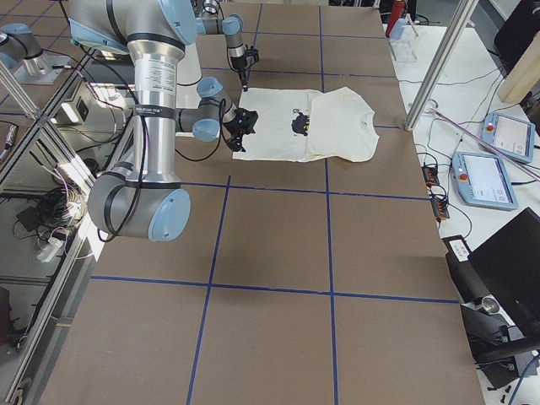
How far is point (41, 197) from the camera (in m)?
2.04
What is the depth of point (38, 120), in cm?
153.1
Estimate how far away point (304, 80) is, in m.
1.66
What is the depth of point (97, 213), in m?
0.66
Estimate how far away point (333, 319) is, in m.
0.96
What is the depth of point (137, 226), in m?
0.65
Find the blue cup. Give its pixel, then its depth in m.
(397, 31), 1.944 m
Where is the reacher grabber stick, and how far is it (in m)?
(431, 110), 1.664 m
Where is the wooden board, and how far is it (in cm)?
(525, 78), 158.9 cm
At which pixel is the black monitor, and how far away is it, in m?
(507, 261), 0.864 m
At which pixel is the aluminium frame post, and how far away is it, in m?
(461, 14), 1.014 m
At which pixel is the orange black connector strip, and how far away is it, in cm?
(439, 201), 128.7 cm
